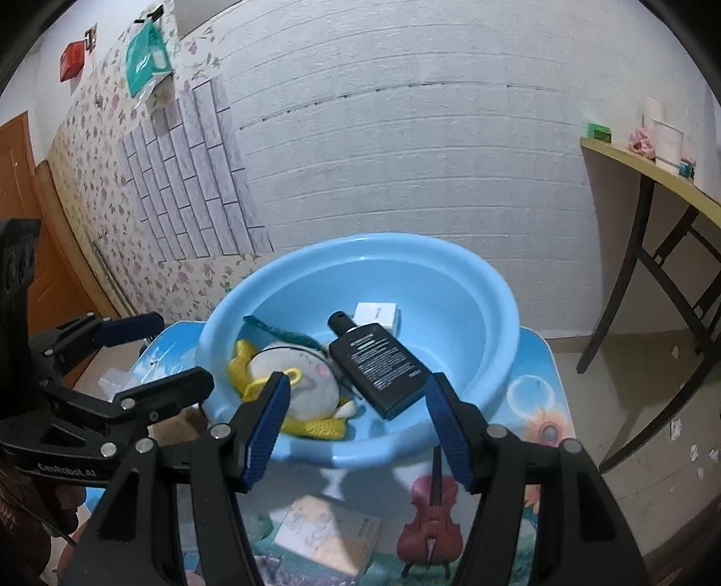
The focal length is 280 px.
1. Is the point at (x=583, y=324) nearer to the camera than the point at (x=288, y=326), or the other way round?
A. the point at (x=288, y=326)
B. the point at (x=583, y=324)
A. the point at (x=288, y=326)
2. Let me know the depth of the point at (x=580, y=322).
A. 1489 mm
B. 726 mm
B. 726 mm
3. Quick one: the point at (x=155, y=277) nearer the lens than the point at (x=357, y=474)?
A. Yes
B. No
B. No
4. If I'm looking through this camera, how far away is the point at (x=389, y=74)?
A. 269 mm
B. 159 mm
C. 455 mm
C. 455 mm
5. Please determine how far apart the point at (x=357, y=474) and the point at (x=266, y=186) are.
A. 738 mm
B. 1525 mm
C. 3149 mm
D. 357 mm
A. 738 mm
